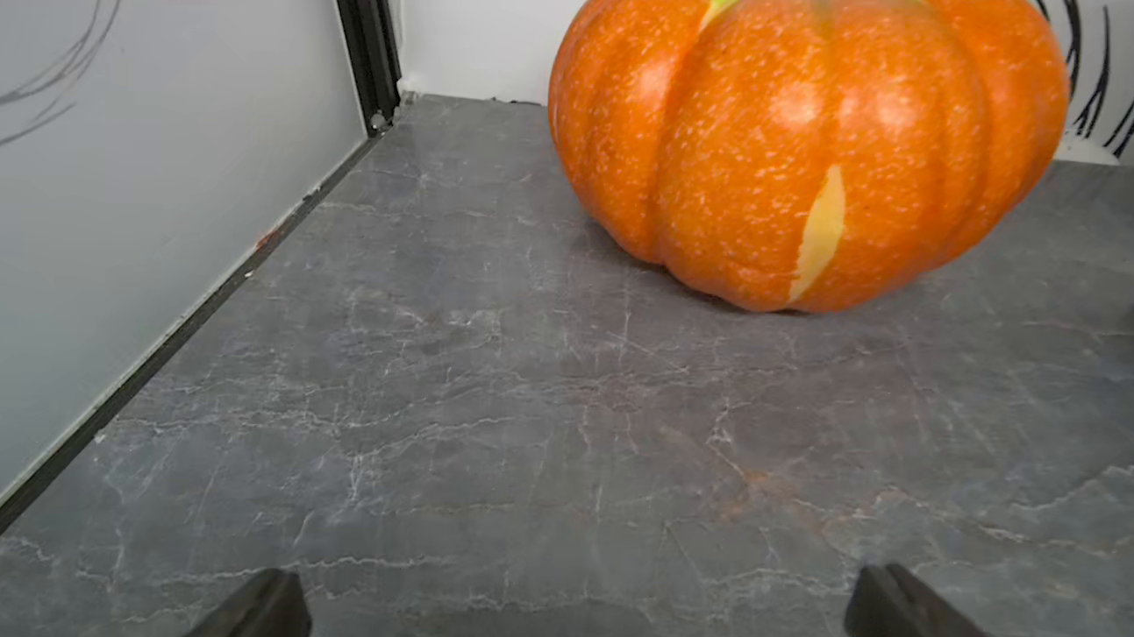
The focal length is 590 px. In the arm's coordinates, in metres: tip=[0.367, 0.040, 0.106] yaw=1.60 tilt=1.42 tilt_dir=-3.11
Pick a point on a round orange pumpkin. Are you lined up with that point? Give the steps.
Round orange pumpkin: pixel (807, 104)
Spot straight below the gripper: below the image
Gap right in the image ~ 0.079 m
Gap up in the image ~ 0.146 m
Image right, in the arm's axes = (cos(yaw), sin(yaw)) = (cos(1.60), sin(1.60)) = (-0.029, 1.000)
Image up, in the arm's axes = (-sin(yaw), cos(yaw)) = (-1.000, -0.029)
Move = gap right * image right + gap up * image up = 0.079 * (-0.029, 1.000) + 0.146 * (-1.000, -0.029) = (-0.148, 0.075) m
Target = tip + move = (0.367, 0.040) + (-0.148, 0.075) = (0.219, 0.115) m
Length of the move = sqrt((-0.148)**2 + 0.075**2) = 0.166 m
Lined up (within 0.02 m)? 0.166 >= 0.02, so no
